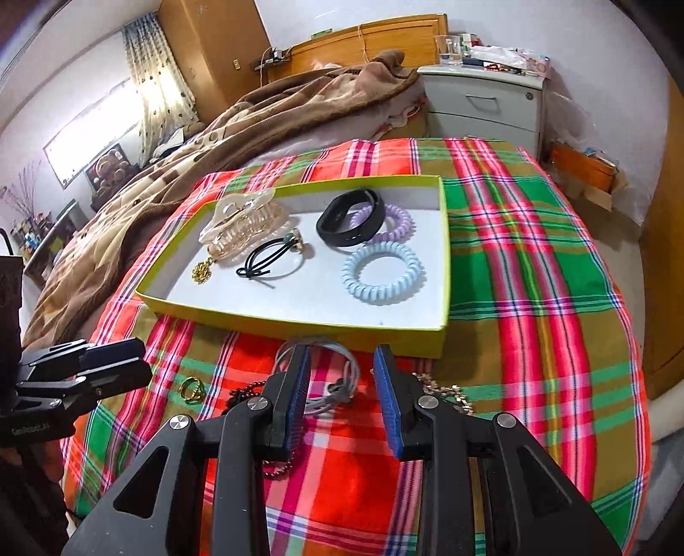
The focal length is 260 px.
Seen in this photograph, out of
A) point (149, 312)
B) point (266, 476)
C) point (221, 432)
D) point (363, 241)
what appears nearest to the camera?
point (221, 432)

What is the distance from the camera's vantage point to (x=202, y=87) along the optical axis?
58.06 inches

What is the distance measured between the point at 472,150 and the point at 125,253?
666 millimetres

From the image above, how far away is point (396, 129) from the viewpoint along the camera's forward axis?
2.380ft

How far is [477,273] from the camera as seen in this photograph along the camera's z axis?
16.9 centimetres

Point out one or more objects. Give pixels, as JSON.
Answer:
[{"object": "grey hair tie", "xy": [338, 385]}]

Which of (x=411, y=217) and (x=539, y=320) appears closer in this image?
(x=539, y=320)

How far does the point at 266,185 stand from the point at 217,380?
0.263 metres

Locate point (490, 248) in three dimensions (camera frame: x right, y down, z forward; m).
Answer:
(0.116, -0.030, 0.179)

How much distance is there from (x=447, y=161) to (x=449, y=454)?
0.315 metres

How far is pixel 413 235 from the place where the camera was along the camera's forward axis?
0.206 m

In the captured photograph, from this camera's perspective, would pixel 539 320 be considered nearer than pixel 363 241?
Yes

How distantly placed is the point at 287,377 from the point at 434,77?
910 millimetres

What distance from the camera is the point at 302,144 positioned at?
1.827 ft

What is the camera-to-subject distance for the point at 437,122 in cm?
72.2

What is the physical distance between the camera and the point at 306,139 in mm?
559

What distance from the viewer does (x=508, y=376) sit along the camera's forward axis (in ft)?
0.399

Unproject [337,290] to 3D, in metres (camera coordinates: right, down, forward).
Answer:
(-0.002, 0.002, 0.189)
